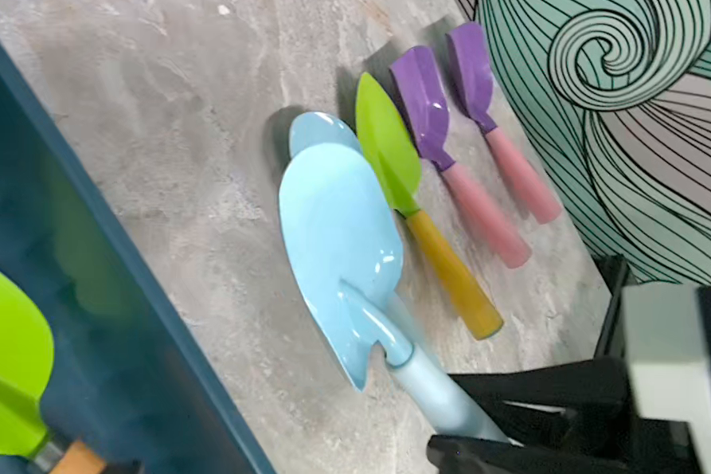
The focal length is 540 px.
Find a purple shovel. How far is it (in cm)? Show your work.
Pixel: (470, 45)
Endpoints: (455, 28), (541, 222)
Apparent span = sqrt((541 - 455)**2 + (222 - 28)**2) = 212 px
Physical span ~ 19.9 cm
Depth = focal length * physical span / apparent span = 540 * 19.9 / 212 = 50.7 cm
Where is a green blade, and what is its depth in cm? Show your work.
Pixel: (390, 154)
Endpoints: (358, 85), (417, 210)
Apparent span = sqrt((417 - 358)**2 + (210 - 85)**2) = 138 px
Physical span ~ 10.3 cm
Depth = focal length * physical span / apparent span = 540 * 10.3 / 138 = 40.3 cm
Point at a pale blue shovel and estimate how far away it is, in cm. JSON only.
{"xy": [342, 240], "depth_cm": 22.0}
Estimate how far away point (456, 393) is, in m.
0.24
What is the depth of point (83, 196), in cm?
19.9
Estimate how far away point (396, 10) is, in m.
0.51
